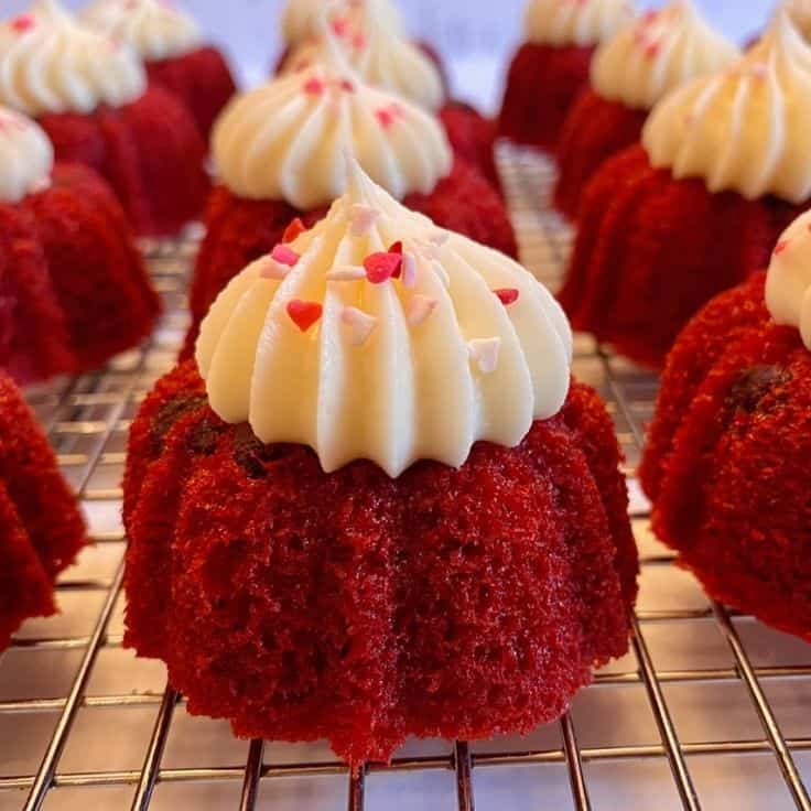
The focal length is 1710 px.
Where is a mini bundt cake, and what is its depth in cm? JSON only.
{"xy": [376, 495], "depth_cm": 18.9}
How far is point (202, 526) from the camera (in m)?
0.191
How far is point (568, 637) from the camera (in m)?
0.197
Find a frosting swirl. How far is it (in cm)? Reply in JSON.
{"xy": [385, 341], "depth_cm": 18.7}
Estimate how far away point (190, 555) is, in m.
0.192
